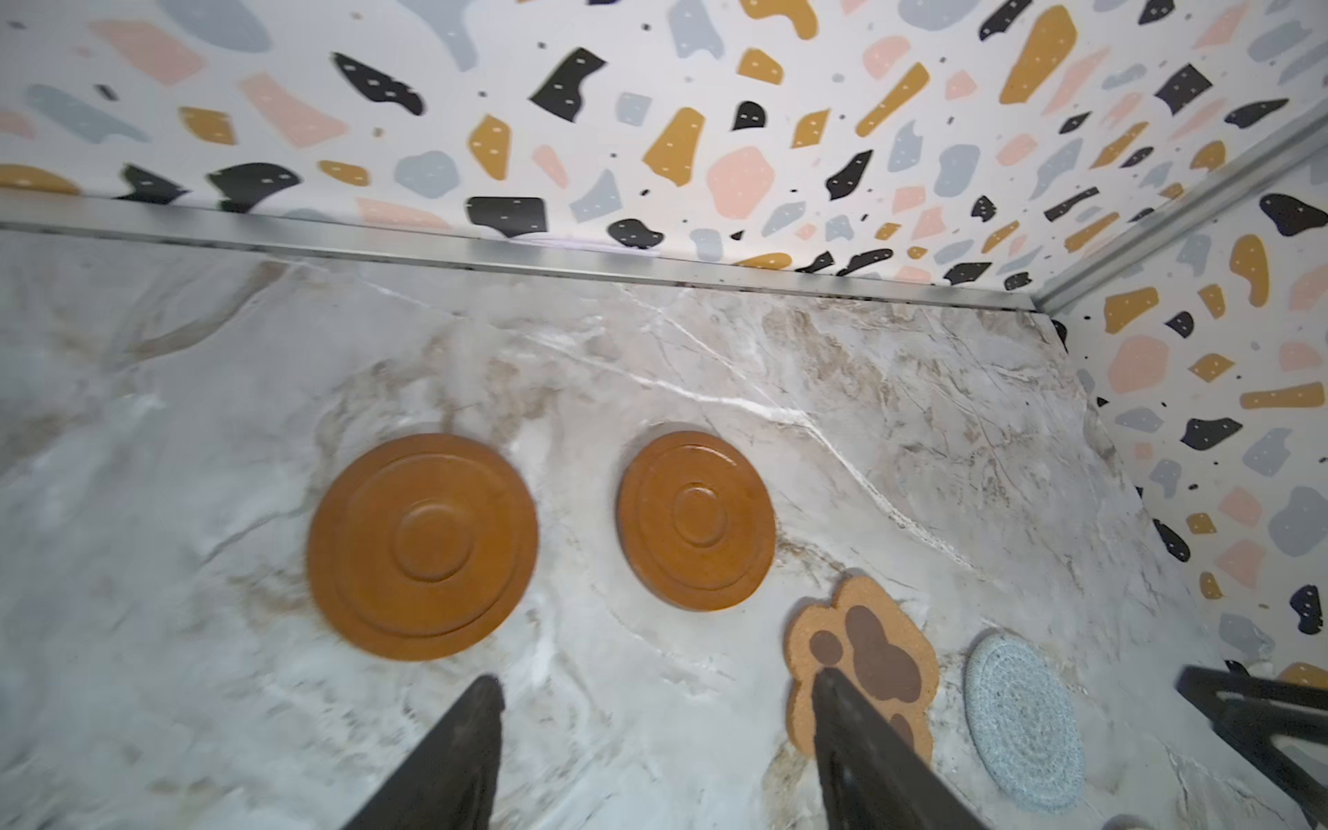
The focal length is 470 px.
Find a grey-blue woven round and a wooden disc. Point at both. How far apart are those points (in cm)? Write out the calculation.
Grey-blue woven round: pixel (1017, 698), depth: about 33.8 cm
Wooden disc: pixel (426, 531), depth: about 24.3 cm
Gap across the image: about 40.5 cm
Depth gap = 33.8 - 24.3 = 9.5 cm
Distance = sqrt(gap across the image^2 + depth gap^2) = sqrt(40.5^2 + 9.5^2) = 41.6 cm
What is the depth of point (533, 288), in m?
0.328
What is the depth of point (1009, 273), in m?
0.556
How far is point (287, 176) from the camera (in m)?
0.283
